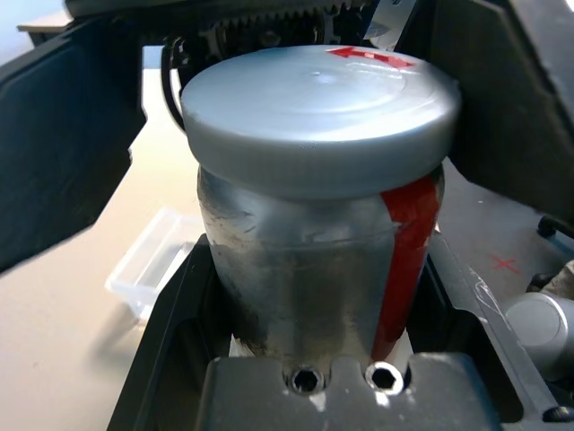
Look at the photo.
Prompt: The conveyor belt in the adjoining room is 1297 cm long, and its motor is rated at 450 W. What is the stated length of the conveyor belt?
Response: The stated length of the conveyor belt is 1297 cm.

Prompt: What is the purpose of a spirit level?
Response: A spirit level is used to determine whether a surface is horizontal or vertical.

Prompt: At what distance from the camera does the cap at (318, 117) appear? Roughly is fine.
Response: Looks like 0.06 m.

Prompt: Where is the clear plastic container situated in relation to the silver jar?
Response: The clear plastic container is on the pale surface to the left of the silver jar.

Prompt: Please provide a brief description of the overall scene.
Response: A silver jar with a pale grey lid stands between the dark parts of a gripper, with a red stripe on its side and a red arrow on its lid. A clear plastic container rests on a pale surface to the left. A grey floor with a red mark is visible to the right.

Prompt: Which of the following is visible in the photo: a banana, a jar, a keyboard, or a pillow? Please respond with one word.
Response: Jar

